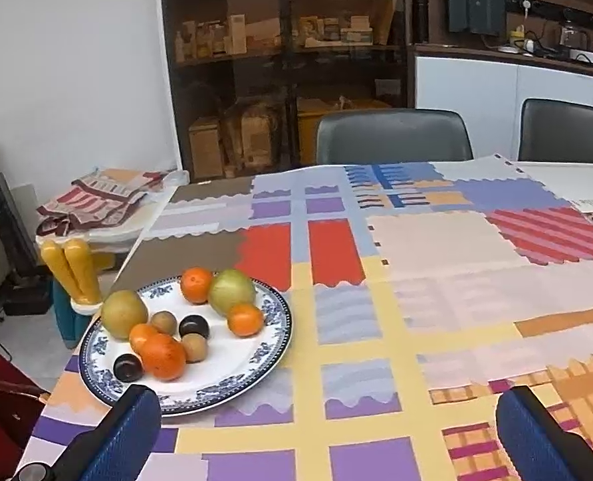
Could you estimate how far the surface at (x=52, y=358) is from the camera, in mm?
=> 1436
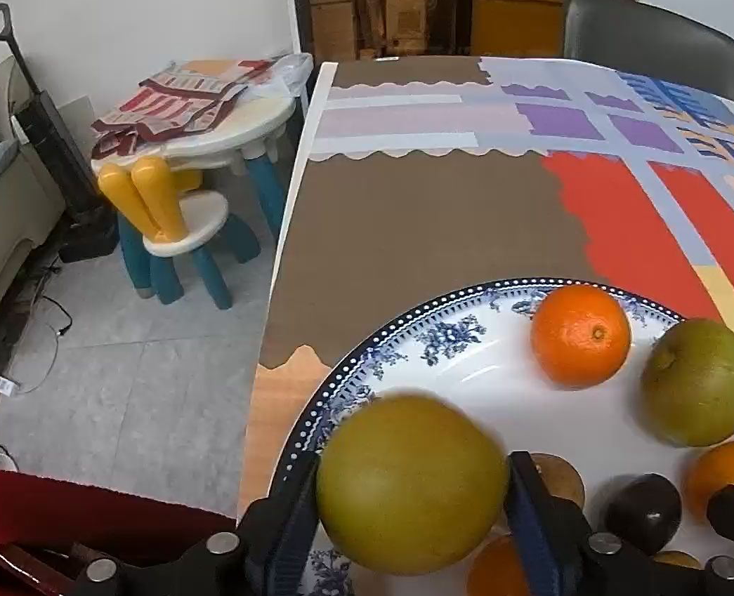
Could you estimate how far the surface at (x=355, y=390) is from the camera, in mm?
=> 155
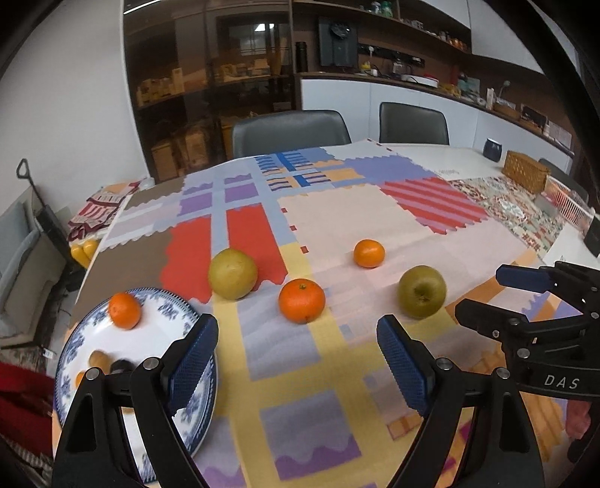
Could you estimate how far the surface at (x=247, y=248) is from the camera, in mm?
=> 288
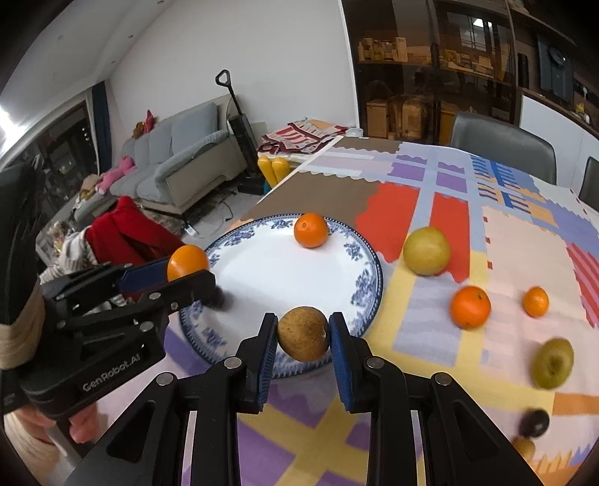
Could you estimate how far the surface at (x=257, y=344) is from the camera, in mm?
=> 87
